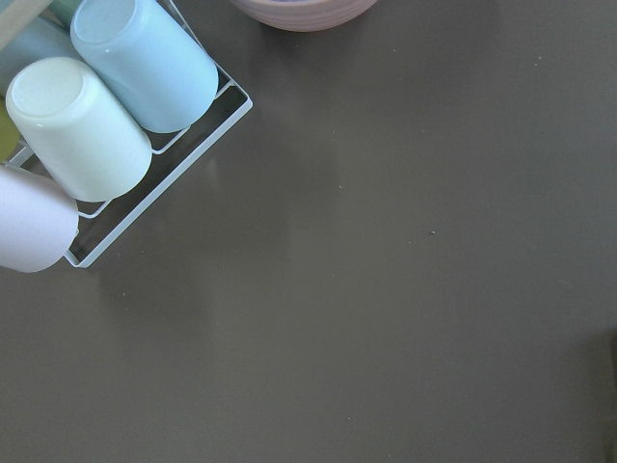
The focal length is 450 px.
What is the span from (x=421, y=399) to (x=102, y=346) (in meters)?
0.29

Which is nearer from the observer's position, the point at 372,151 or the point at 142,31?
the point at 142,31

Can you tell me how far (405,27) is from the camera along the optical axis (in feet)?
1.38

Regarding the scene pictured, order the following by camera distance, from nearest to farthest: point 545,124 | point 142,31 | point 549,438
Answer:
point 142,31 < point 549,438 < point 545,124

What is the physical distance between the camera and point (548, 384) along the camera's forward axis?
1.194ft

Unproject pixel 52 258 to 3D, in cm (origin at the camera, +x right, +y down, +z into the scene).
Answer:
(-19.2, 1.8, 33.5)

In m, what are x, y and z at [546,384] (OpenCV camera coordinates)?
(0.193, 0.122, 0.364)

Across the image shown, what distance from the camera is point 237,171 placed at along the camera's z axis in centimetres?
42.3

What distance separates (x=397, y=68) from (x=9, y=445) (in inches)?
19.81

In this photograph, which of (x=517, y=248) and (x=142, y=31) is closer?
(x=142, y=31)

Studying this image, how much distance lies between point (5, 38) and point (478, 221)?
1.213 feet

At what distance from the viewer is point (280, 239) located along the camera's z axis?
40.8cm

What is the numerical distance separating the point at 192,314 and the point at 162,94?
197 millimetres

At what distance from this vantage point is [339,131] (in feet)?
1.36

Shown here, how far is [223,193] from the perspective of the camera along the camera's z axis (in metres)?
0.42

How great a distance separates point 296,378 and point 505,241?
0.706 feet

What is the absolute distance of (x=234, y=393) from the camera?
0.40 metres

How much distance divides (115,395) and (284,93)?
32.1 cm

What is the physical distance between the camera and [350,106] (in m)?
0.42

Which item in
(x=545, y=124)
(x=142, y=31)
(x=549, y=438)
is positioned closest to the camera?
(x=142, y=31)

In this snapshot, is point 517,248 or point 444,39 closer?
point 517,248

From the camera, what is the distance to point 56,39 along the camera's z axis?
331mm

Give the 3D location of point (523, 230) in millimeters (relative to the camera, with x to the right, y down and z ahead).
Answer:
(184, -4, 383)
